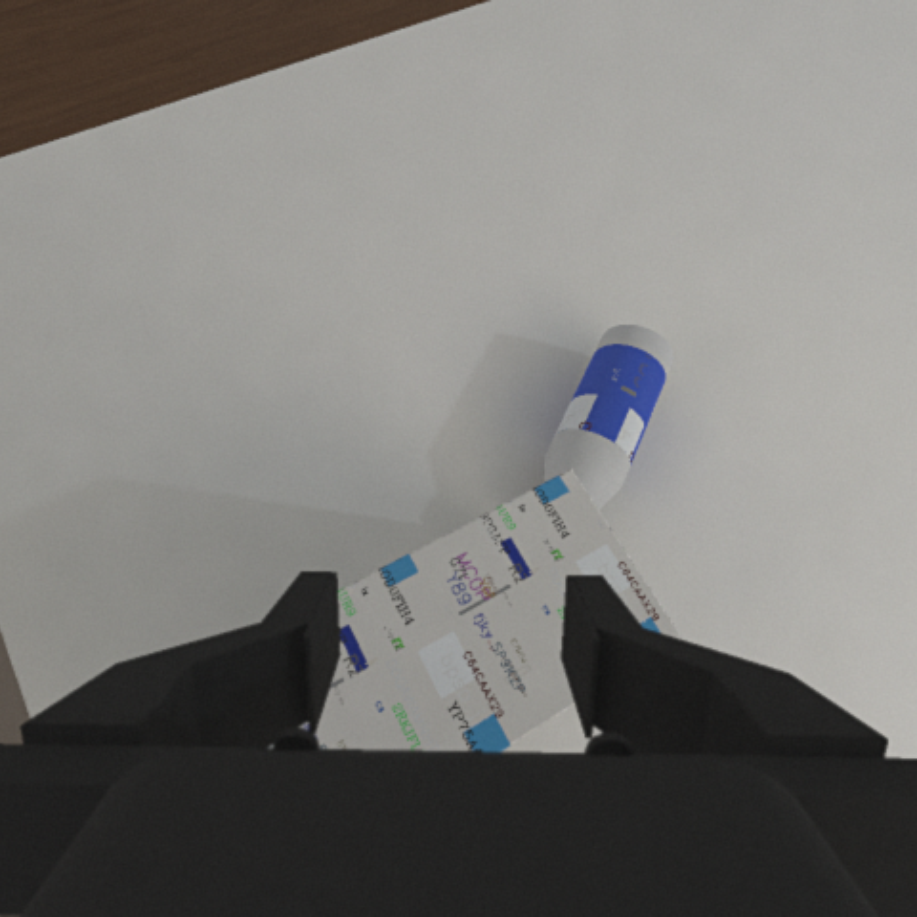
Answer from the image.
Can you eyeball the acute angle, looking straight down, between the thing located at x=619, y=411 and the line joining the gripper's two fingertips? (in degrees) 64
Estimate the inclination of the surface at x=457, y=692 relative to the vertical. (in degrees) 90
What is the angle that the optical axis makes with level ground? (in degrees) 68
